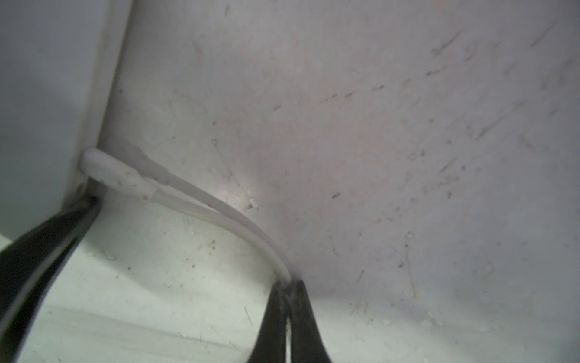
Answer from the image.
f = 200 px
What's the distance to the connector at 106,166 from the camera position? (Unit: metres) 0.073 m.
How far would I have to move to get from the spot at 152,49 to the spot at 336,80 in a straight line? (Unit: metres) It comes to 0.060 m.
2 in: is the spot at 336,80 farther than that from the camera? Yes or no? Yes
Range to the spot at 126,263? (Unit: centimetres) Its depth is about 10.0 cm.
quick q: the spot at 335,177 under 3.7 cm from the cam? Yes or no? No
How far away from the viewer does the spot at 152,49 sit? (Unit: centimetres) 6.5 cm.
